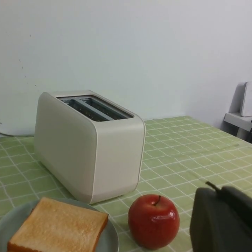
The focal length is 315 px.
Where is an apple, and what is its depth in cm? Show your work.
Position in the image: (154, 221)
Opposite edges: (129, 228), (178, 214)
Size in the image = √((178 - 129)² + (228 - 214)²) = 51 px
True size ≈ 7.9 cm
Distance = focal length · true size / size in the image = 315 · 7.9 / 51 = 48.8 cm
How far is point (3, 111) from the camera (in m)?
0.810
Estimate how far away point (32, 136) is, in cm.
85.9
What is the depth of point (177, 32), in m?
1.014
